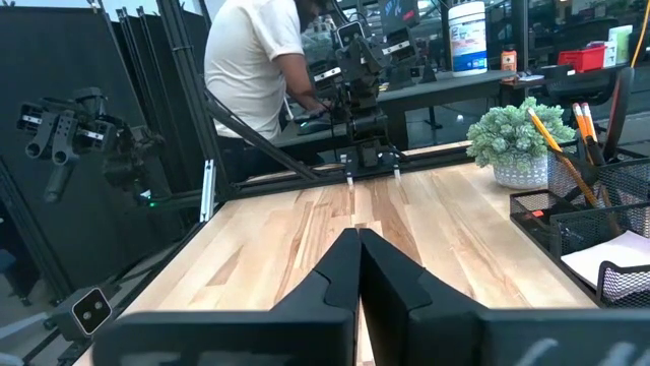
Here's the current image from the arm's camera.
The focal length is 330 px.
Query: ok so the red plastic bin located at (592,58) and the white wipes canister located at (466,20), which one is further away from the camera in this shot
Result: red plastic bin
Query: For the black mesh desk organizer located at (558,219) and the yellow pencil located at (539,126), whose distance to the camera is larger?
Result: yellow pencil
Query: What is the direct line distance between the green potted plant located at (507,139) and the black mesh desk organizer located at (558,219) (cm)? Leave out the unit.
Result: 18.9
